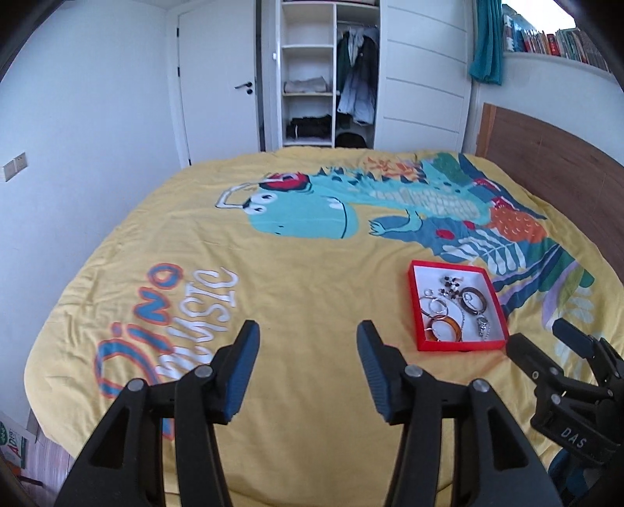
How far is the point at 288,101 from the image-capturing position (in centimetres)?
160.4

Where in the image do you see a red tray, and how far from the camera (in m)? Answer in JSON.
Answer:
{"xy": [417, 304], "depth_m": 0.413}

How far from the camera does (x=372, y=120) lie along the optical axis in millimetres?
1401

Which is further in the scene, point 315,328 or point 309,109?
point 309,109

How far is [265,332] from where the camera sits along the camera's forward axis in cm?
40.9

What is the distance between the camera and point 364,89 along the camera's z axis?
1280 mm

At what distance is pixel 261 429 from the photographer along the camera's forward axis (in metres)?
0.271

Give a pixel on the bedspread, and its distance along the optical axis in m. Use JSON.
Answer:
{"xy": [273, 273], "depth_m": 0.519}

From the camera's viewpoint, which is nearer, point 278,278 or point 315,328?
point 315,328

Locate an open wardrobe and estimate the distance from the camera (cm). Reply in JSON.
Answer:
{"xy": [324, 78], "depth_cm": 148.9}

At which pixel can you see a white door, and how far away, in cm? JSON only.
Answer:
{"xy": [218, 86], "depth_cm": 156.4}

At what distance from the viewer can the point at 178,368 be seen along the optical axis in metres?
0.326

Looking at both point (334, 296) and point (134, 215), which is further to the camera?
point (134, 215)

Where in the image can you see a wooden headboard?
(554, 168)

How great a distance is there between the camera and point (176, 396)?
0.204 feet

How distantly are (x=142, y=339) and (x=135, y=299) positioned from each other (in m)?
0.133

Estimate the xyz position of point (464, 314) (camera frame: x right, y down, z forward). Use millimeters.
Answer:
(330, 110, 421)

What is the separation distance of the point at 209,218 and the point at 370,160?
838 mm

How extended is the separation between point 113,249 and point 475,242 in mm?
1146

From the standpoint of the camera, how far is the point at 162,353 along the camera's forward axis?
34.4 centimetres

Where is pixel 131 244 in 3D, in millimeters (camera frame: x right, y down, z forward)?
(-565, -59, 608)

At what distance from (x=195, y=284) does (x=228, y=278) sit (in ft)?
0.251
